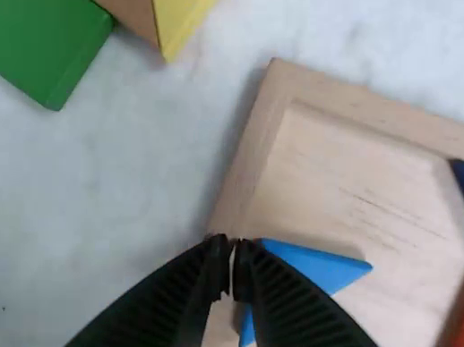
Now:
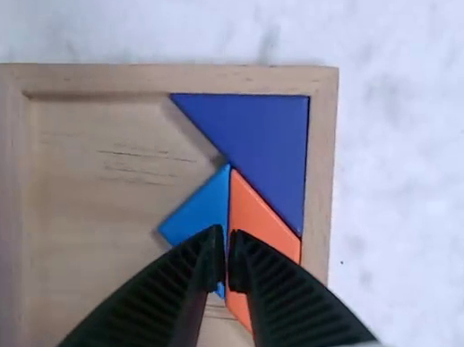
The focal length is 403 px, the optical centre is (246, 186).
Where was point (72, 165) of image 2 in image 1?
[307, 195]
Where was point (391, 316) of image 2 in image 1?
out of view
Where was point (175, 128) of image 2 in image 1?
[440, 196]
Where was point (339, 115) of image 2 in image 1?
out of view
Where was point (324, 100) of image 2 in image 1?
out of view
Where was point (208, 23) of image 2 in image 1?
out of view
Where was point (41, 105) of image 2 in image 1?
[299, 118]
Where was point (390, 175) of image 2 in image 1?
out of view
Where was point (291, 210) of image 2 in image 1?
out of view
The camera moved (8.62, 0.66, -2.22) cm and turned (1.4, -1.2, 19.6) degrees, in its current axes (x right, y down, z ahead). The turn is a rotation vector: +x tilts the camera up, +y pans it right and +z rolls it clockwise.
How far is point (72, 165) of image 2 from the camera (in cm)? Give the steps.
In image 1: (307, 195)
Lens distortion: small
Without the rotation = (307, 195) rotated by (-1.4, 1.2, -19.6) degrees = (317, 182)
Shift in x = 317 - 72 = 245 px
Pixels from centre = 317 - 246 = 71 px
Depth = (focal length * move right - pixels from centre * move ahead) / shift = (403 * 8.62 - 71 * (-2.22)) / 245 = (3473.86 - (-157.62)) / 245 = 3631.48 / 245 = 14.8 cm
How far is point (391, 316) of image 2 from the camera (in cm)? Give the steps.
In image 1: out of view, so can't triangulate
Depth ~ 14.8 cm
